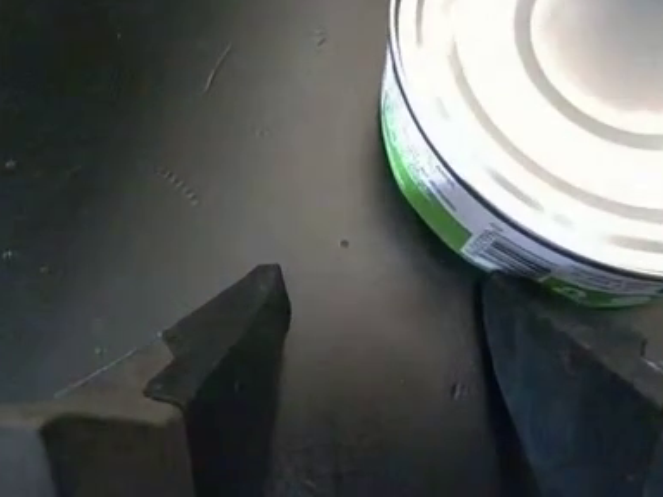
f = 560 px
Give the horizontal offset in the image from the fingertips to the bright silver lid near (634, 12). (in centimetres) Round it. right: 4
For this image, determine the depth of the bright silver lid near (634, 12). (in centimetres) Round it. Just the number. 9
